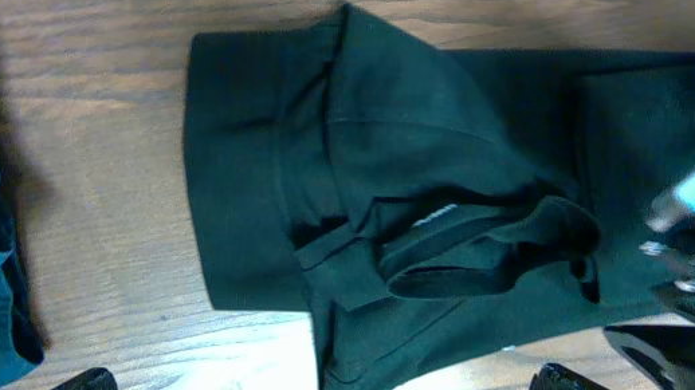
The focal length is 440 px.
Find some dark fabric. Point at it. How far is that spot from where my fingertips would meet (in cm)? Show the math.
Where the fingertips would meet: pixel (320, 388), depth ≈ 9.5 cm
Dark fabric: pixel (424, 181), depth ≈ 28.6 cm
Ahead = object depth - fingertip depth = 28.6 - 9.5 = 19.1 cm
Right of the fingertips ≈ 6.6 cm
Down from the fingertips ≈ -6.9 cm
Total distance = √(ahead² + right² + down²) = √(19.1² + 6.6² + (-6.9)²) = 21.4 cm
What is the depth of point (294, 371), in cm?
29.5
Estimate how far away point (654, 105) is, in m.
0.307
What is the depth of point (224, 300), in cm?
28.1
